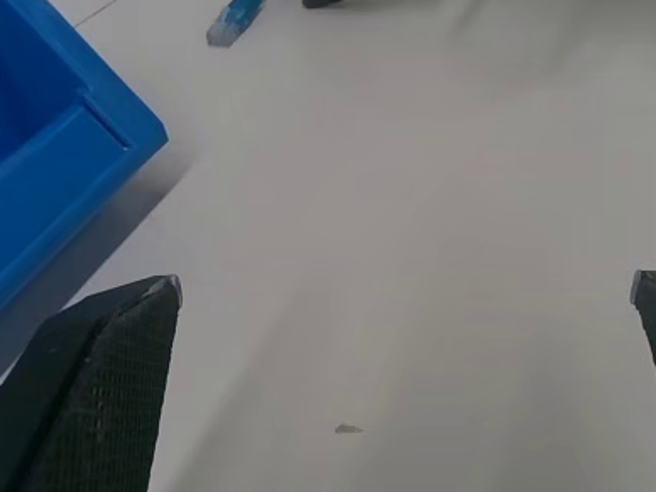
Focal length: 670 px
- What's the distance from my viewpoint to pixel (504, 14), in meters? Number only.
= 0.318
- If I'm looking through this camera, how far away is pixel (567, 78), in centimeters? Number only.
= 28.1
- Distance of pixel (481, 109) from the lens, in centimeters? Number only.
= 27.0
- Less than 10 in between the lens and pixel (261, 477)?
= yes
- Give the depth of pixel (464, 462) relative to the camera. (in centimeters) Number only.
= 16.6
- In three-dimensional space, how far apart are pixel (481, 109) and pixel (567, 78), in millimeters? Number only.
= 45
